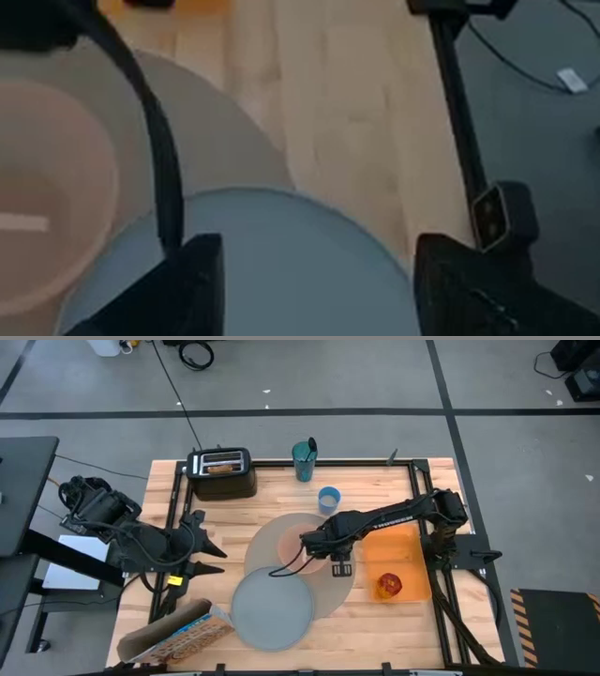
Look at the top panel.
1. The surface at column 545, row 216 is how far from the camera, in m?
1.592
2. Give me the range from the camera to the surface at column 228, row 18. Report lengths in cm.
63.5
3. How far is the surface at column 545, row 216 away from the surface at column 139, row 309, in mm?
1621
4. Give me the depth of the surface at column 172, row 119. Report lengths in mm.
565
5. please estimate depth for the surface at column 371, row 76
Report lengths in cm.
63.3
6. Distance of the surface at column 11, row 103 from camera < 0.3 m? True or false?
False
